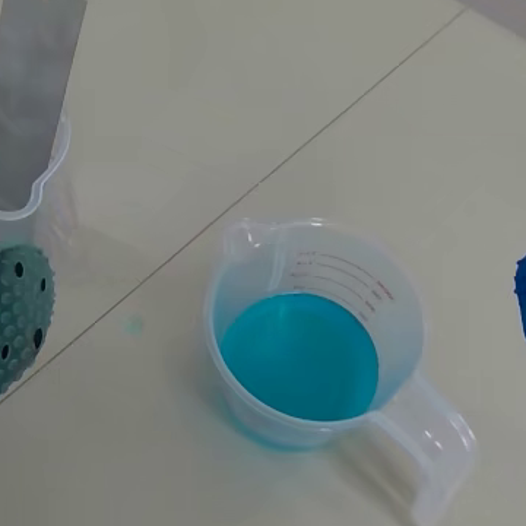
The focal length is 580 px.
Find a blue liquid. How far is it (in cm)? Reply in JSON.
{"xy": [297, 351], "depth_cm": 28.1}
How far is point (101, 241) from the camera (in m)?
0.324
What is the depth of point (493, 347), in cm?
32.9
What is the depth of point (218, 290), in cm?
24.2
